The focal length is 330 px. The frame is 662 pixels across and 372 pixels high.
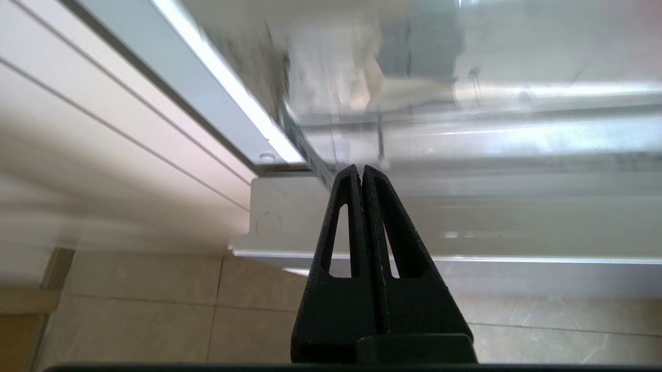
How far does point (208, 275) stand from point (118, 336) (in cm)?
36.8

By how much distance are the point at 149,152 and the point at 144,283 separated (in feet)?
3.34

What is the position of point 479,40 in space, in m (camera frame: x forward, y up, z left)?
(0.145, 0.063, -0.064)

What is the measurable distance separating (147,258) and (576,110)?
127.6 cm

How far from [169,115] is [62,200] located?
0.37m

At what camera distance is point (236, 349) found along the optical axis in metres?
1.01

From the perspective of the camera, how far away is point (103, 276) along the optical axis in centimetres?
117.2

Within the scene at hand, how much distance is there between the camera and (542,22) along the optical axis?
0.14m

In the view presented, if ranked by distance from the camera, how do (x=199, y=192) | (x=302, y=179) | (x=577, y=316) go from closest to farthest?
(x=302, y=179) → (x=199, y=192) → (x=577, y=316)

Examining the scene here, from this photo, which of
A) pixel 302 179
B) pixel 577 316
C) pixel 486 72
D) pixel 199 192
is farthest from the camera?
pixel 577 316

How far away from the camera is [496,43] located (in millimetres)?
146

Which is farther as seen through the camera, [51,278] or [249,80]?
[51,278]

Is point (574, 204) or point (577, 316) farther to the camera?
point (577, 316)

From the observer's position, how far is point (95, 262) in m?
1.19

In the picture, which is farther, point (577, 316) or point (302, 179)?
point (577, 316)

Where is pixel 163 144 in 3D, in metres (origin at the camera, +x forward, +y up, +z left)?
(0.289, 0.036, 0.146)

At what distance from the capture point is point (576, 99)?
0.17m

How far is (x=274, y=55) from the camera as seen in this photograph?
158 millimetres

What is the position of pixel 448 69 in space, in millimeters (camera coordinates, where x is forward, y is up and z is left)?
(161, 56, -56)

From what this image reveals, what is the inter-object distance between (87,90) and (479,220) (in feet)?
0.86

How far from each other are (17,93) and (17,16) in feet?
0.27

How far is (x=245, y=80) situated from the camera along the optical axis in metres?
0.17

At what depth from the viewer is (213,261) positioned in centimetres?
109.6
